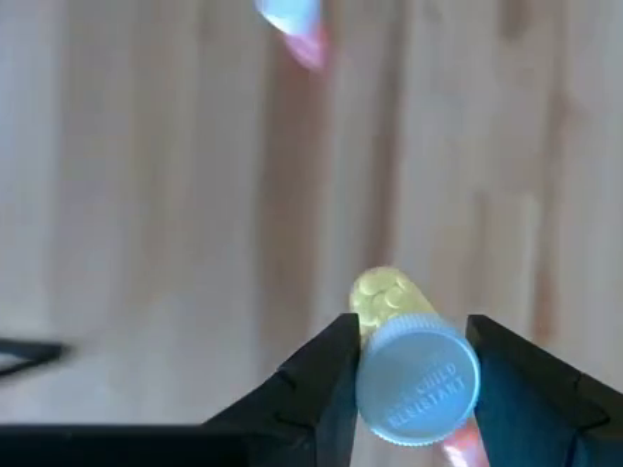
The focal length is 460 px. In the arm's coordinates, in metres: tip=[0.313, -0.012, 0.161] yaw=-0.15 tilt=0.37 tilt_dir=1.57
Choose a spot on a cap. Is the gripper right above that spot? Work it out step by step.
Cap: pixel (419, 371)
Going straight down, the gripper lands at: (421, 337)
Gap right in the picture ≈ -0.001 m
Gap up in the picture ≈ -0.002 m
Picture right, in the arm's axes = (cos(yaw), sin(yaw)) = (cos(-0.15), sin(-0.15)) = (0.989, -0.149)
Picture up, in the arm's axes = (-sin(yaw), cos(yaw)) = (0.149, 0.989)
Move = gap right * picture right + gap up * picture up = -0.001 * (0.989, -0.149) + (-0.002) * (0.149, 0.989) = (-0.001, -0.002) m
Goal = tip + move = (0.313, -0.012) + (-0.001, -0.002) = (0.312, -0.014) m
Length of the move = sqrt((-0.001)^2 + (-0.002)^2) = 0.002 m
Lined up (within 0.02 m)? 0.002 < 0.02, so yes
